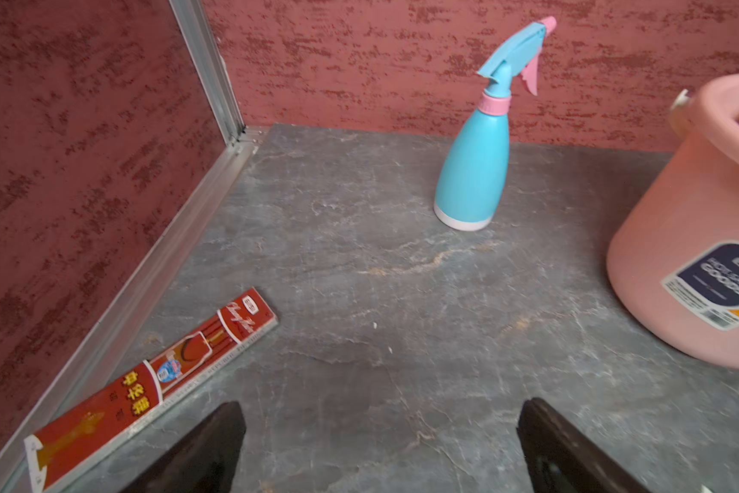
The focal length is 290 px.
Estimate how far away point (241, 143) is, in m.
0.536
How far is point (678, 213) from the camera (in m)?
0.245
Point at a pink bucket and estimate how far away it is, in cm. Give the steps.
Location: (702, 247)
Endpoints: (701, 88), (701, 359)
Size in the image = 359 - 88 = 271 px
True size ~ 22.4 cm
Depth = focal length * true size / size in the image = 290 * 22.4 / 271 = 24.0 cm
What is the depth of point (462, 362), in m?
0.281
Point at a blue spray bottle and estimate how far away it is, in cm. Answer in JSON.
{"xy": [474, 171], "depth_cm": 32.9}
